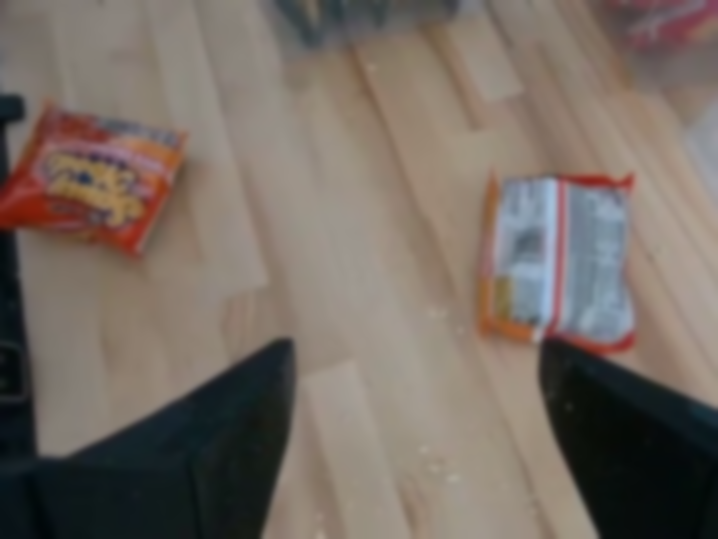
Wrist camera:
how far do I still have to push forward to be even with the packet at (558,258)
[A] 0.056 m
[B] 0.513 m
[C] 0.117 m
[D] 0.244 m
[D] 0.244 m

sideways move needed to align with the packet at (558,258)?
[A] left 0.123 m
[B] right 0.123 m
[B] right 0.123 m

